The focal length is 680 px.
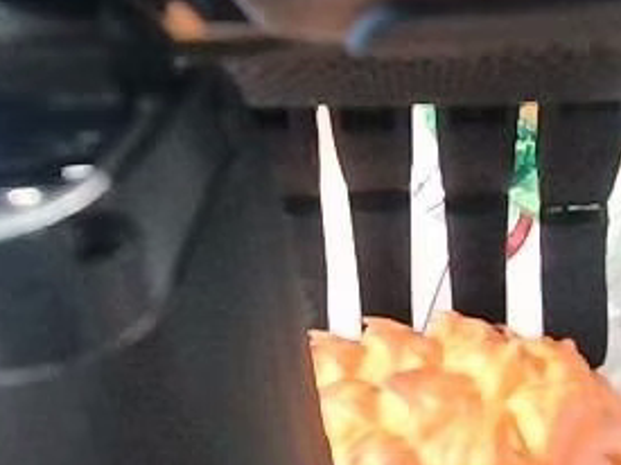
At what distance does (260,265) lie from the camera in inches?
2.41

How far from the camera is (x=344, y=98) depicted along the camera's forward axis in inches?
3.72

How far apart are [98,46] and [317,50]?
2.7cm

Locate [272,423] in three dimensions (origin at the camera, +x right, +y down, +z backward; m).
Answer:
(-0.004, 0.018, -0.064)

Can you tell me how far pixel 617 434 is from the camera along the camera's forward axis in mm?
130

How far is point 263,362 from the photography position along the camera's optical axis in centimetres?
6.2

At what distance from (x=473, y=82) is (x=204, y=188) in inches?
1.75

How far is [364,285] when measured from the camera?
0.16m

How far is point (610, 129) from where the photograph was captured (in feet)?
0.41

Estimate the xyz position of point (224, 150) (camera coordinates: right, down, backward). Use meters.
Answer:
(-0.007, -0.007, -0.058)

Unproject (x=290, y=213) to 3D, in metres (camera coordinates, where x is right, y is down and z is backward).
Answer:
(-0.004, -0.004, -0.134)

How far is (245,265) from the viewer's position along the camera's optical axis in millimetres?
60

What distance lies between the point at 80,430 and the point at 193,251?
1.7cm

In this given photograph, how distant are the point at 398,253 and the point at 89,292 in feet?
0.36

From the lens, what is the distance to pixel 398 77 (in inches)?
3.33

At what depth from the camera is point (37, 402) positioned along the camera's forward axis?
0.05 m
